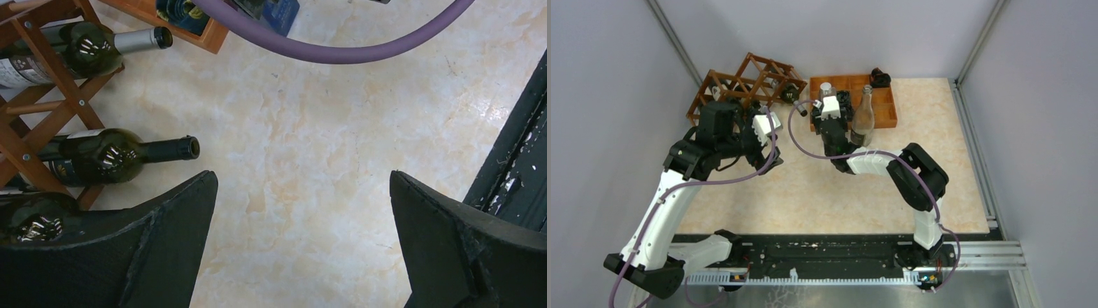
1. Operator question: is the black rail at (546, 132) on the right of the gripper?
yes
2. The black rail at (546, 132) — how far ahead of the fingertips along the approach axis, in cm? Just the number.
17.3
